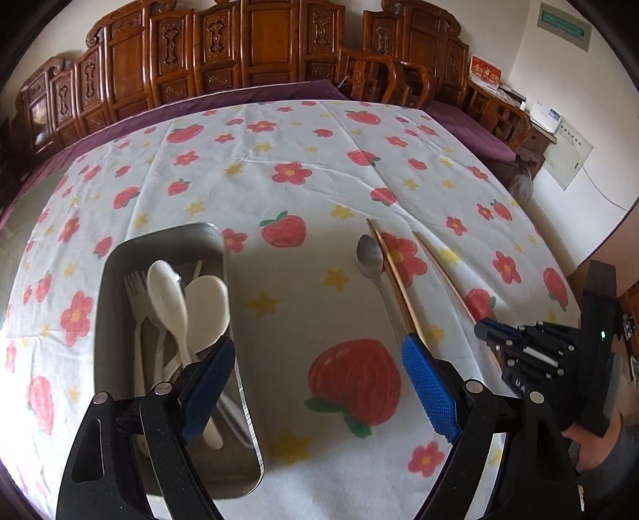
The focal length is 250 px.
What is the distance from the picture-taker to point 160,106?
751mm

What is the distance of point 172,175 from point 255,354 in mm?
300

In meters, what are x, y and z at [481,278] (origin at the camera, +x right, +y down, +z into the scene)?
(0.202, 0.007, 0.257)

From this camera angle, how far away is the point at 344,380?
0.187 meters

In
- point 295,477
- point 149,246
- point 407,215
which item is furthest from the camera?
point 407,215

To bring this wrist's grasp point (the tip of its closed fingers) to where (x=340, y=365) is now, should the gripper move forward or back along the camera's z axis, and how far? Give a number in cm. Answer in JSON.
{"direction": "forward", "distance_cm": 6.3}

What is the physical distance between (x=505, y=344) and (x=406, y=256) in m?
0.144

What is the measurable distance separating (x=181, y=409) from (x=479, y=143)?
1.123 metres

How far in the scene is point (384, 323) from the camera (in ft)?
0.714

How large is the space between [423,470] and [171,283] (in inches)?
10.42

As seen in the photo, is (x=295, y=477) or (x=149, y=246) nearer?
(x=295, y=477)

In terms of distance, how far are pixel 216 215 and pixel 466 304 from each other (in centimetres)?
30.4

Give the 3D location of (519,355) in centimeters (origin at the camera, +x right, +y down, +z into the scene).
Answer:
(17.0, 7.0, 14.8)

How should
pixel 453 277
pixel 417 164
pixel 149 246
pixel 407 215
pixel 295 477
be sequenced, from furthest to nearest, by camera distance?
pixel 417 164 → pixel 407 215 → pixel 453 277 → pixel 149 246 → pixel 295 477

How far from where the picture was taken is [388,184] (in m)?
0.329

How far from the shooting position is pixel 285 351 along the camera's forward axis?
0.642 ft

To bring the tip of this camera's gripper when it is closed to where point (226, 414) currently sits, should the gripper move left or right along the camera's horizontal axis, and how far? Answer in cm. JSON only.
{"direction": "left", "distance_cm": 7.3}

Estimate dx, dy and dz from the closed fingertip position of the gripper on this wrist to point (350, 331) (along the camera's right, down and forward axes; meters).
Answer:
(0.027, 0.017, 0.080)

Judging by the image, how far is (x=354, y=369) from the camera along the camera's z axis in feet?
0.632

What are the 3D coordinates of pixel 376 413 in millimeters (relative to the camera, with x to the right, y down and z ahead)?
(47, 115, 174)

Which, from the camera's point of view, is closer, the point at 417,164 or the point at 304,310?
the point at 304,310

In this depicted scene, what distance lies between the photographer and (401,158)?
14.83 inches

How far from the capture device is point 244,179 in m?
0.306

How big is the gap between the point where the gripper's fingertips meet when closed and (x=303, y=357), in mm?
75

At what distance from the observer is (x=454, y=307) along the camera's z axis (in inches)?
9.15

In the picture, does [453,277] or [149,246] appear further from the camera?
[453,277]

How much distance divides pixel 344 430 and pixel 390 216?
9.57 inches
